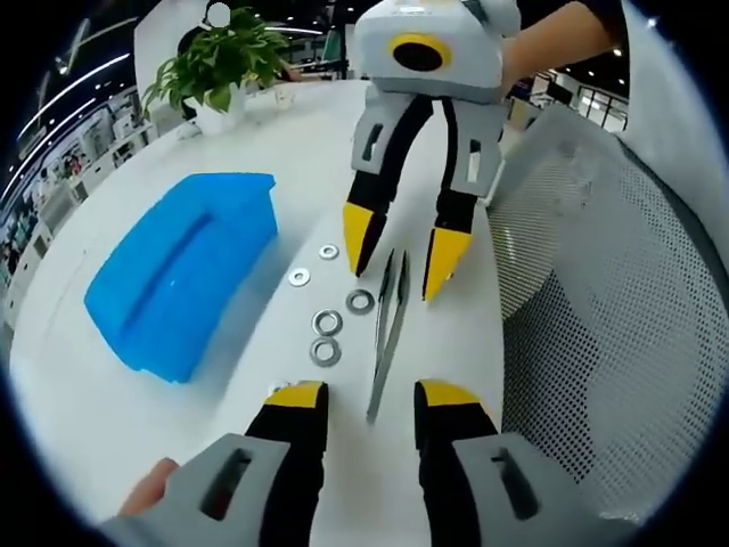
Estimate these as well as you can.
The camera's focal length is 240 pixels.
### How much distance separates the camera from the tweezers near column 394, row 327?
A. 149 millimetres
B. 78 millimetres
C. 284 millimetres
A

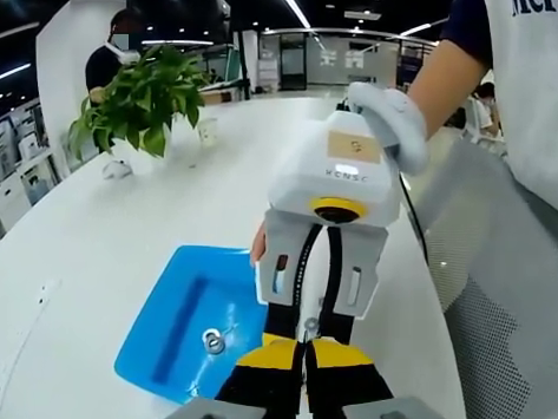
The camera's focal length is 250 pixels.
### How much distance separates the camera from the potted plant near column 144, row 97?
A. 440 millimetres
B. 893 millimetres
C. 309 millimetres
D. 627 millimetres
A

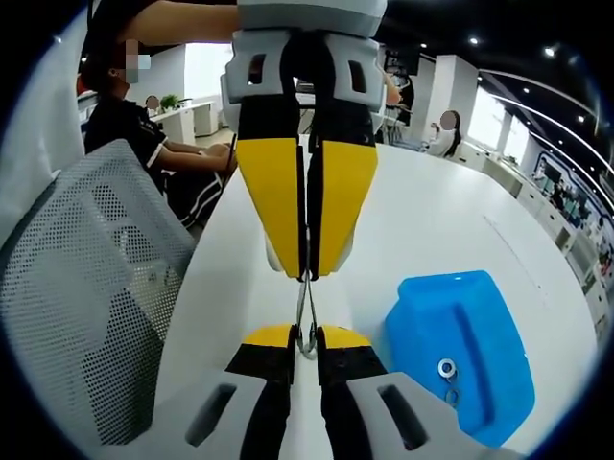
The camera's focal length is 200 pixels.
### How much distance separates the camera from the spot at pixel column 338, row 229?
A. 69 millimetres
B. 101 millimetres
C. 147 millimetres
A

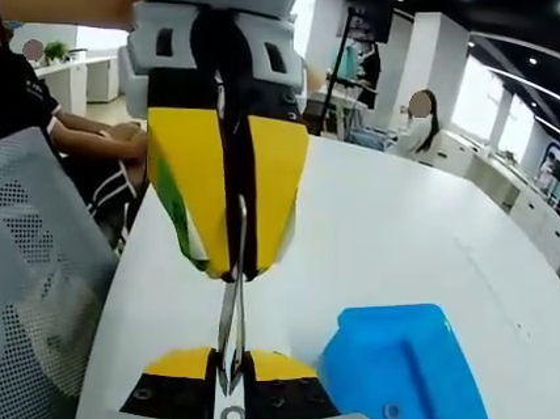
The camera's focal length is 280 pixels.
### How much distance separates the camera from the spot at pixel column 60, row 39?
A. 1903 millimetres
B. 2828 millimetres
B

